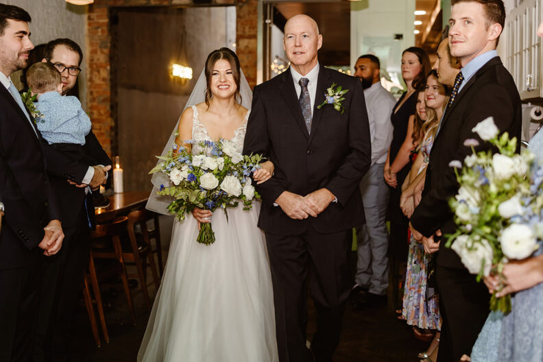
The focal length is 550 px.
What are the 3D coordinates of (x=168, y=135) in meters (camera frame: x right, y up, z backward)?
(-1.99, 0.89, -10.71)

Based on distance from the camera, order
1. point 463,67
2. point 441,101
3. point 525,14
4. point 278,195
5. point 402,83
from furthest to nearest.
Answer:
point 402,83 → point 525,14 → point 441,101 → point 278,195 → point 463,67

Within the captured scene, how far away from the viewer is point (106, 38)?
7.94m

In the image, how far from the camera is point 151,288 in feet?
17.3

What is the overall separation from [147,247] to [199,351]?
1.84m

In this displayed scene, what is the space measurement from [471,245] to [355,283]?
3.60m

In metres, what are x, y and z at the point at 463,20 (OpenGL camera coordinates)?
(0.80, 0.67, -2.24)

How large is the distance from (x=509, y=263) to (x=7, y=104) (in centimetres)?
221

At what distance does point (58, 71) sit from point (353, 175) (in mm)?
1826

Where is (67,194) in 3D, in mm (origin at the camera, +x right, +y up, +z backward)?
(-1153, -74, -3178)

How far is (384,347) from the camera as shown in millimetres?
3857

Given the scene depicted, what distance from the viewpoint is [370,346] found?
3878 millimetres

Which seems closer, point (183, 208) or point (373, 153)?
point (183, 208)

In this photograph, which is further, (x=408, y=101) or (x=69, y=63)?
(x=408, y=101)

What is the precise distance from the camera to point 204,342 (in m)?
3.02

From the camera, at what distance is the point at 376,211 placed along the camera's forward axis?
4.85 m

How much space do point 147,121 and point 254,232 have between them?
6736 millimetres

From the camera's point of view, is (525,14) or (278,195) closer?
(278,195)

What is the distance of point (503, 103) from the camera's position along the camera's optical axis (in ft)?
6.94

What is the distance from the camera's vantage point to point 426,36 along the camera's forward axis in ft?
46.6

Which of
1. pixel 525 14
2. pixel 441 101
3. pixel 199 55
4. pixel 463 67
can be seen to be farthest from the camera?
pixel 199 55

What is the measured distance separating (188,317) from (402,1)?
6155 mm

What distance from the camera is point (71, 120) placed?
10.5ft
